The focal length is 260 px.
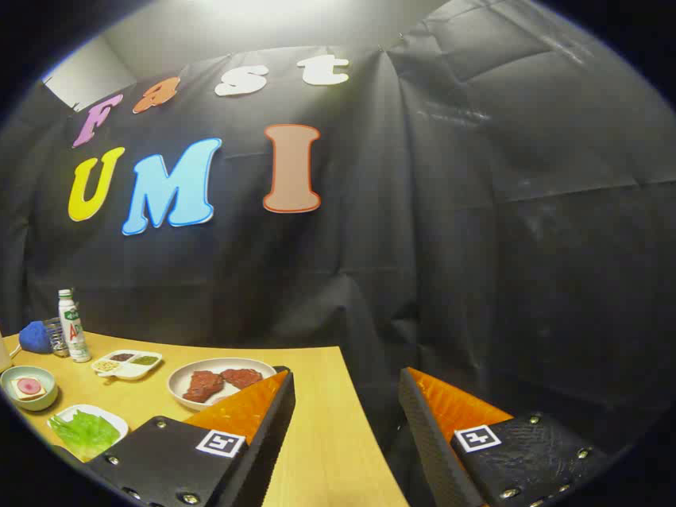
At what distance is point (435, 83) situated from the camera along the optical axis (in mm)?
599

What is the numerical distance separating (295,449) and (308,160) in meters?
0.731

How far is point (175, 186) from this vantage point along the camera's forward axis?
624mm

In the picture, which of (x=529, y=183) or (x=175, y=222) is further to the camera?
(x=175, y=222)

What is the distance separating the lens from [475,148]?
0.530m

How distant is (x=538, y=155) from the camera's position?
39.2 cm

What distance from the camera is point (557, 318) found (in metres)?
0.348

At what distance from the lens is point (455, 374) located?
492mm

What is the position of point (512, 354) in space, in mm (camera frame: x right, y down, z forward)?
(372, 242, 409)

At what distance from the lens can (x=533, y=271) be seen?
1.342 ft

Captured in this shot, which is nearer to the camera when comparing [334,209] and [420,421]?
[420,421]

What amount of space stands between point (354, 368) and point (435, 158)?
68.1cm

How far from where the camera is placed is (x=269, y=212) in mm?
657

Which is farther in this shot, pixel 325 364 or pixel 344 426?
pixel 325 364

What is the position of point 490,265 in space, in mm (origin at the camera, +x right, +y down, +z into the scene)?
(334, 27, 490)

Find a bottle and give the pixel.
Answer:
(73, 327)

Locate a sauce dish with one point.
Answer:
(127,363)

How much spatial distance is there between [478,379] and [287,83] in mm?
1149

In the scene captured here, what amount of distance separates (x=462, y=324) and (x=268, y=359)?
1.471 feet
